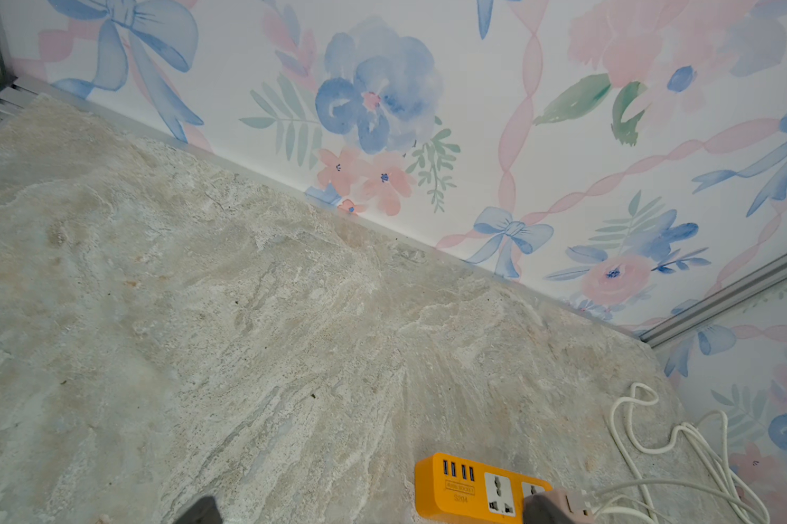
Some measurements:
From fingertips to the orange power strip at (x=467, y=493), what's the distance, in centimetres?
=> 27.7
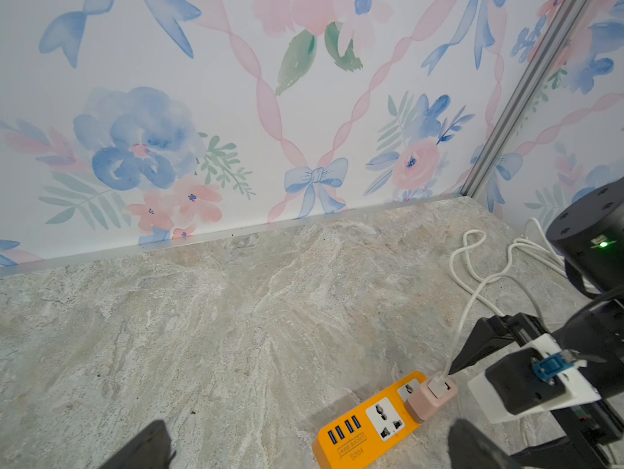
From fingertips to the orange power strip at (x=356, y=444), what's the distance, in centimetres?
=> 24.4
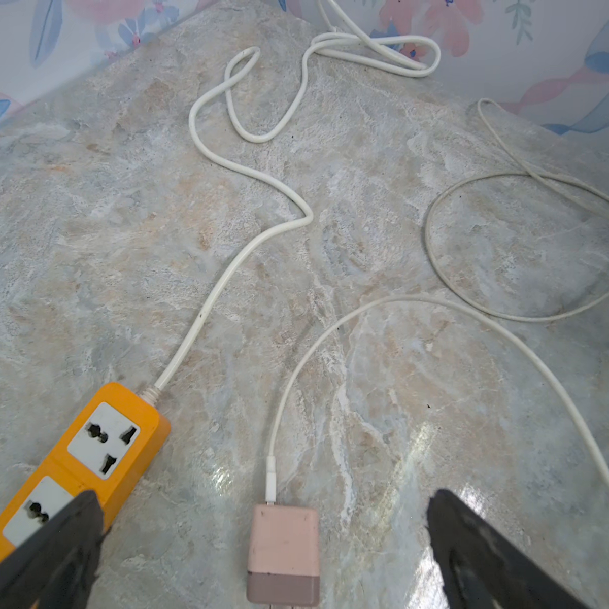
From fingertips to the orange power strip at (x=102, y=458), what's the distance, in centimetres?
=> 16.1
